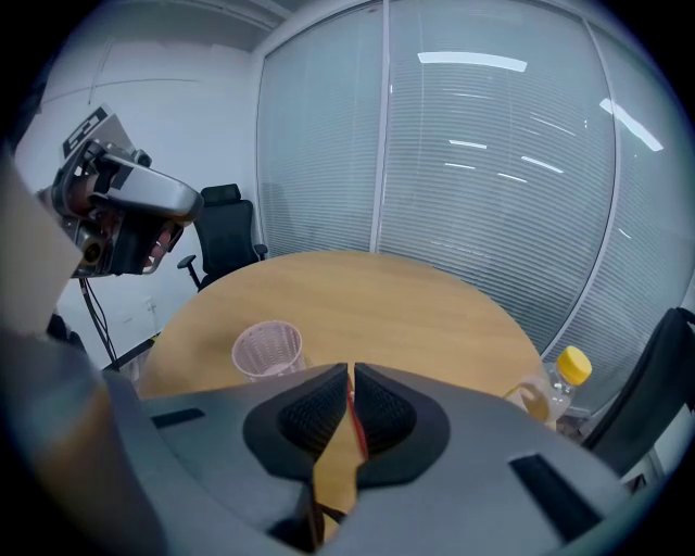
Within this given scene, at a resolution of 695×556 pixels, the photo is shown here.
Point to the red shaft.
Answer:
(357, 425)

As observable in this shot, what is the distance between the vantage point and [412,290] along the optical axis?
0.498 meters

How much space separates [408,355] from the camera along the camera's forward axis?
28.3cm

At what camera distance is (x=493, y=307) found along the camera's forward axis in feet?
1.442

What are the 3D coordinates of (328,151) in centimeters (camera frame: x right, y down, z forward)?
(-12.0, -72.2, 76.3)

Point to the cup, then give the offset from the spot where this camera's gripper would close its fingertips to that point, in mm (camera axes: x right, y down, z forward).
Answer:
[267, 348], offset (-115, 44, 114)

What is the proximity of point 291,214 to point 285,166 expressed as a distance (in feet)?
1.111

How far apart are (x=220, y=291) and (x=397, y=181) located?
0.828 m

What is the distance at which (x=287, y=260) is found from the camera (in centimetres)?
66.9

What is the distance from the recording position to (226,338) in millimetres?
283

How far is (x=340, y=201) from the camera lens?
2.813 feet

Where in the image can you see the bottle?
(564, 379)

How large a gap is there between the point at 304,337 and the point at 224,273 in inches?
49.48

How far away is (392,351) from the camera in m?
0.292

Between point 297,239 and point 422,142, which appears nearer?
point 422,142

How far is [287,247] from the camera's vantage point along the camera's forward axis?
1.241 metres

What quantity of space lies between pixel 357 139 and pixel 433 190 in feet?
1.486

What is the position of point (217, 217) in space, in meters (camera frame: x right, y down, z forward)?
(-1.057, -0.517, 1.056)

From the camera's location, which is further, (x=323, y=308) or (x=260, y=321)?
(x=323, y=308)

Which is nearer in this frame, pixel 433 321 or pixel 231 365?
pixel 231 365
